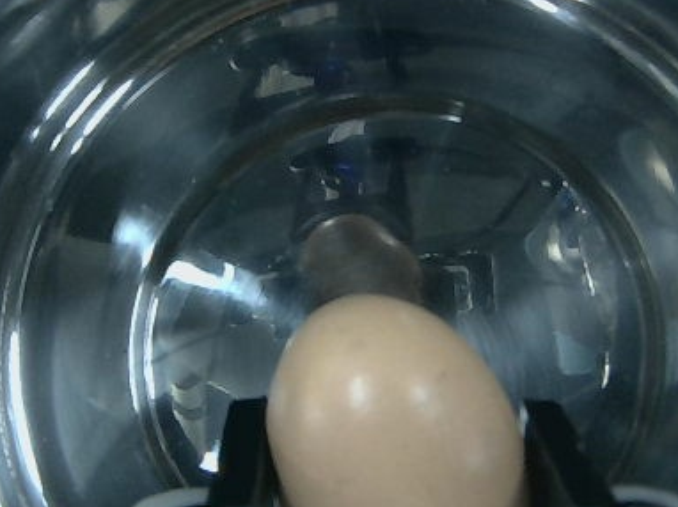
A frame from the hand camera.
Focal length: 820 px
**Question:** I'm the arm. In my wrist camera, how far is the egg at x=393, y=429 above or below where I'm pointing?
A. up: 0.020 meters
B. down: 0.020 meters
**Answer:** A.

